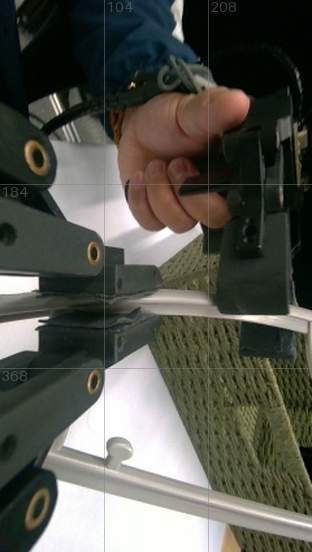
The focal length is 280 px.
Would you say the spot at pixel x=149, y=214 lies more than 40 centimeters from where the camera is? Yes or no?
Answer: No
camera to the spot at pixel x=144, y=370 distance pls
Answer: The spot at pixel x=144, y=370 sits about 30.0 centimeters away.
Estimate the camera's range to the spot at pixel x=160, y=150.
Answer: 18.2 centimeters from the camera.
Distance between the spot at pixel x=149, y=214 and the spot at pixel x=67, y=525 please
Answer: roughly 22.2 centimeters
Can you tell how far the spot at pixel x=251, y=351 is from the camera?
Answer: About 12.8 centimeters.
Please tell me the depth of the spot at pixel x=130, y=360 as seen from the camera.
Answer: Close to 28.6 centimeters.
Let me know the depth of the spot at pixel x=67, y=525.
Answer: Its depth is about 19.6 centimeters.
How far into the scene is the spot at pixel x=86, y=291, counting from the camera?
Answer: About 7.3 centimeters.
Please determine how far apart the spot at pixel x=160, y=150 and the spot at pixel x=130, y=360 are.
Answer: Estimated: 19.8 centimeters.
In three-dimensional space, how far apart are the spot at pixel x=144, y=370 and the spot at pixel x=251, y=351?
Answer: That's roughly 19.3 centimeters.
